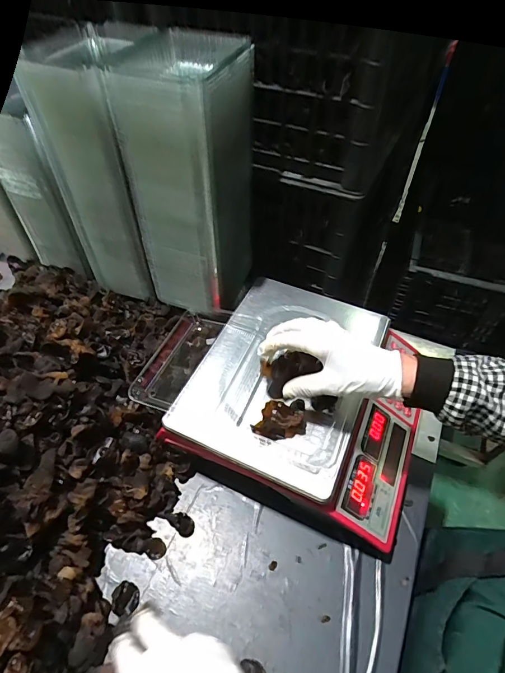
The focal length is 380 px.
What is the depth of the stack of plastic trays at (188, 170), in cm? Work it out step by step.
Endpoints: (177, 28), (177, 305)
True size ~ 43.6 cm
Apparent size = 305 - 28 = 277 px
Depth = focal length * true size / apparent size = 380 * 43.6 / 277 = 59.8 cm
